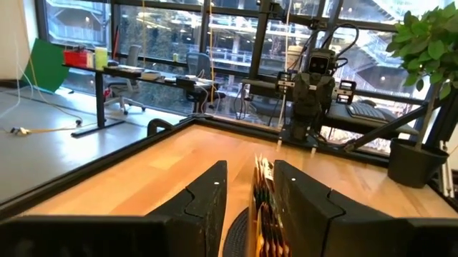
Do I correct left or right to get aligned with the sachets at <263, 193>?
Right
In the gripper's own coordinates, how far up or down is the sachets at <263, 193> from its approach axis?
0.122 metres down
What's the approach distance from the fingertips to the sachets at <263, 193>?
Approximately 0.157 metres
